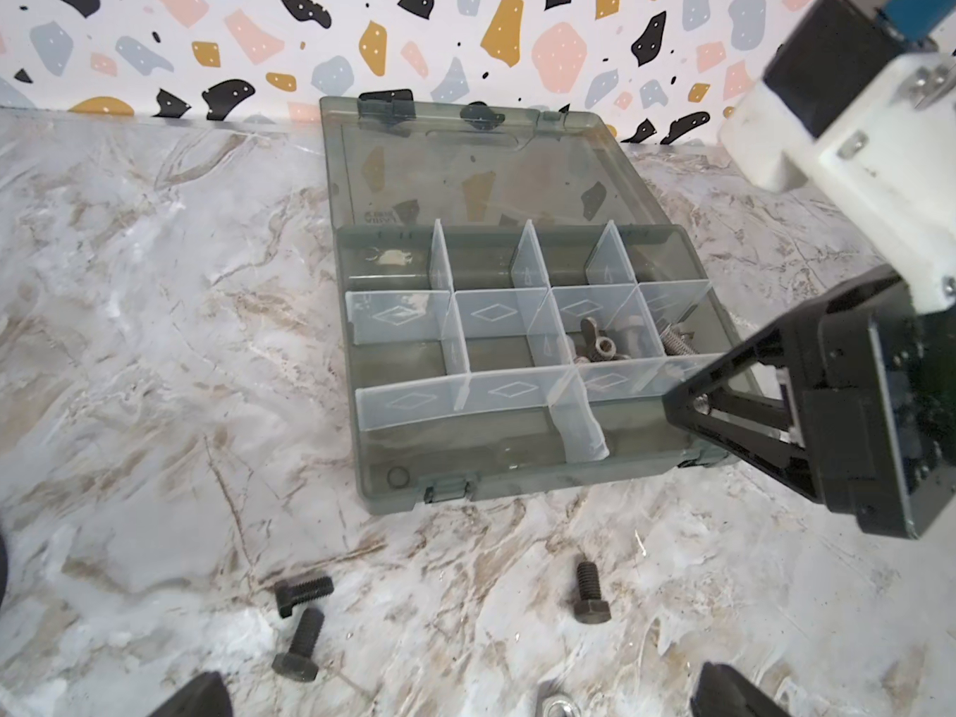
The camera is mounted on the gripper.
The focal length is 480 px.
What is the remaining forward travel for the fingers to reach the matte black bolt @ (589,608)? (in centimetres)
15
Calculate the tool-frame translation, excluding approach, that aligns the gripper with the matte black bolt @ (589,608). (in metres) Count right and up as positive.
+0.08, -0.14
